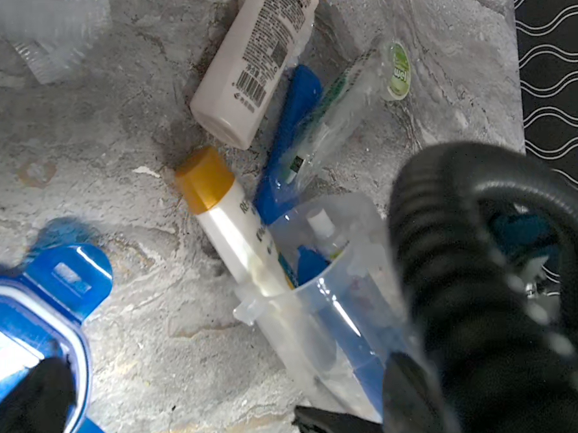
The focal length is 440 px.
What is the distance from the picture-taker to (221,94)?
217mm

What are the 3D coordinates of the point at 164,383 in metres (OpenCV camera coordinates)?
(-0.062, 0.074, 0.220)

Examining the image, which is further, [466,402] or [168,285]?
[168,285]

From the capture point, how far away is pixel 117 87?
185 millimetres

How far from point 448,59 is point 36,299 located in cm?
42.5

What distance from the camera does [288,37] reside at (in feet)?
0.793

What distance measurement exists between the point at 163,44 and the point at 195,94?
2.9cm

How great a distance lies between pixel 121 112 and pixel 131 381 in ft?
0.381

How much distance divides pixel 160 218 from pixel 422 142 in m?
0.281

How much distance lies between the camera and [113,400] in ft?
0.656

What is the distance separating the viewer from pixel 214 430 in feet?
0.811

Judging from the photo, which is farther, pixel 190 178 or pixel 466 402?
pixel 190 178

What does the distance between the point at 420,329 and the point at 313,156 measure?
22.4 cm

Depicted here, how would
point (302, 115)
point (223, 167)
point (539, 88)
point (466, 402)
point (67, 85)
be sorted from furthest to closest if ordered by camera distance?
point (539, 88) → point (302, 115) → point (223, 167) → point (67, 85) → point (466, 402)

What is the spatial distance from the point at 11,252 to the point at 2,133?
0.043 meters

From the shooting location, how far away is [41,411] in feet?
0.258

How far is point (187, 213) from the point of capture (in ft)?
0.727

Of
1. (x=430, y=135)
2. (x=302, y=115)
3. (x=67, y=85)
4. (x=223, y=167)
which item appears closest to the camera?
(x=67, y=85)

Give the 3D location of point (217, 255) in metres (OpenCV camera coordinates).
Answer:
(-0.040, 0.019, 0.239)

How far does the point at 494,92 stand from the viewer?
547 mm

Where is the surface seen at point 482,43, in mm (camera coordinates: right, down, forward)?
(221, -191, 515)

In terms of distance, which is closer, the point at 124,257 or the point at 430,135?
the point at 124,257

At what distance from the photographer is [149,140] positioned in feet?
0.658
